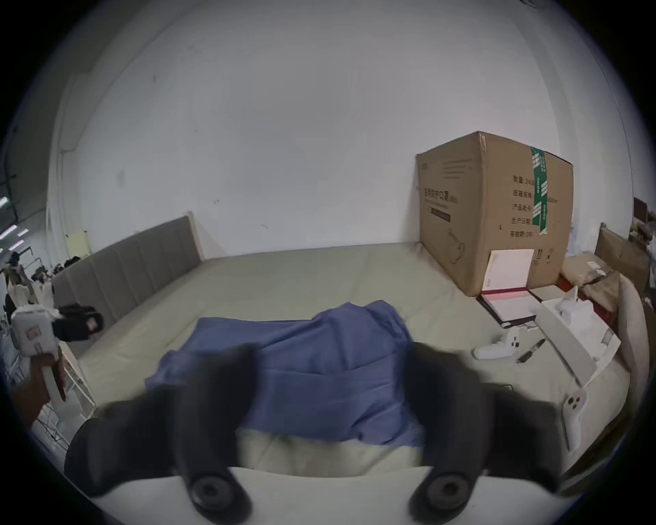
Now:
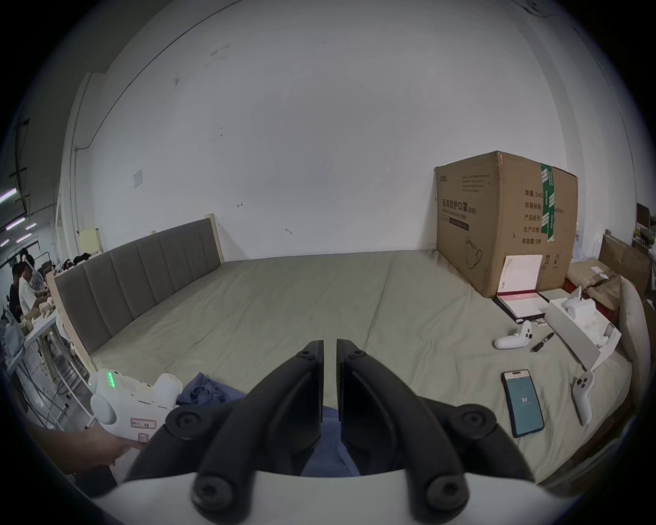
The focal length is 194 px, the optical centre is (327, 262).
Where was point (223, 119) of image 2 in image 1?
[199, 115]
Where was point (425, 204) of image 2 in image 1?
[406, 194]
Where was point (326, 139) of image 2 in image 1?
[300, 130]
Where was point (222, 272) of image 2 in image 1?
[200, 271]
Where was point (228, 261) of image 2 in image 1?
[208, 258]
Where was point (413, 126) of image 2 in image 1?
[393, 112]
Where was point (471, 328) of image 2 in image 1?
[447, 333]
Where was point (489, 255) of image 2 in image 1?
[472, 249]
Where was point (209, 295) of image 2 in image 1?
[184, 295]
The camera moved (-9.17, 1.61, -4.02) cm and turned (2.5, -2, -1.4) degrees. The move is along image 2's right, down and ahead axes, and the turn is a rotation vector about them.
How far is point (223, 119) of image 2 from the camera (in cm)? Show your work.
Same point in image 1: (199, 115)
Lens distortion: too large to triangulate
Depth ~ 100.0 cm
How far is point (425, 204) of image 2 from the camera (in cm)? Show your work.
Same point in image 1: (406, 194)
Lens distortion: too large to triangulate
Depth ~ 100.7 cm
